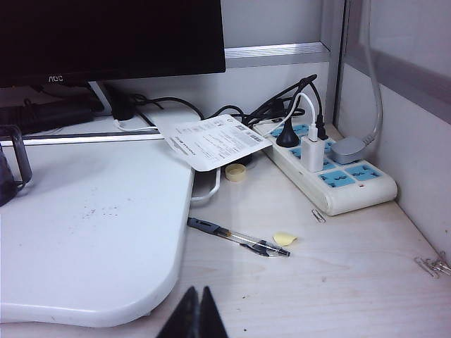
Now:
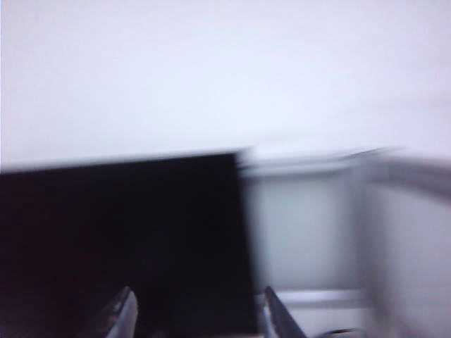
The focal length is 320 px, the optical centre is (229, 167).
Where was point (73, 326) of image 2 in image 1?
[20, 59]
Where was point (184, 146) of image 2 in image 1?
out of view
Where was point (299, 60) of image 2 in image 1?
out of view
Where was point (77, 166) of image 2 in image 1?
out of view
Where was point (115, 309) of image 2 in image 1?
on the gripper
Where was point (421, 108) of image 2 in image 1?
out of view
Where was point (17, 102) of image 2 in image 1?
out of view
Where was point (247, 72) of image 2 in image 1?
out of view
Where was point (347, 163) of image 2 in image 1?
out of view
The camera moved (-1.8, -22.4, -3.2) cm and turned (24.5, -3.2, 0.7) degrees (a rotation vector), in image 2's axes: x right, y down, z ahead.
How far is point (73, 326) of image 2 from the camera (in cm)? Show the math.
Same point in image 1: (20, 59)
Lens distortion: small
Without the rotation = (20, 59) rotated by (-24.5, 3.2, -0.7) degrees = (53, 203)
Shift in y = 203 - 326 = -123 px
Pixels from centre = 203 - 167 = 36 px
Depth = (focal length * move down - pixels from centre * move ahead) / shift = (320 * (-22.4) - 36 * (-3.2)) / (-123) = (-7168 - (-115.2)) / (-123) = -7052.8 / (-123) = 57.3 cm
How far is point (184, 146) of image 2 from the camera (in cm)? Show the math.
Same point in image 1: out of view, so can't triangulate
Estimated depth: about 66.2 cm
